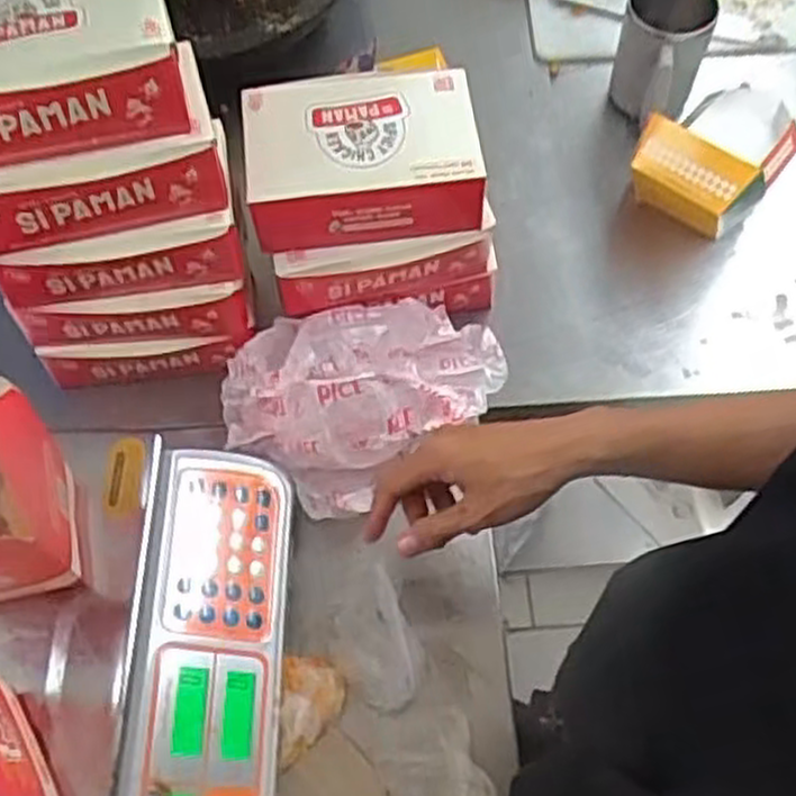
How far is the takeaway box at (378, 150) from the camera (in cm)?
69.3
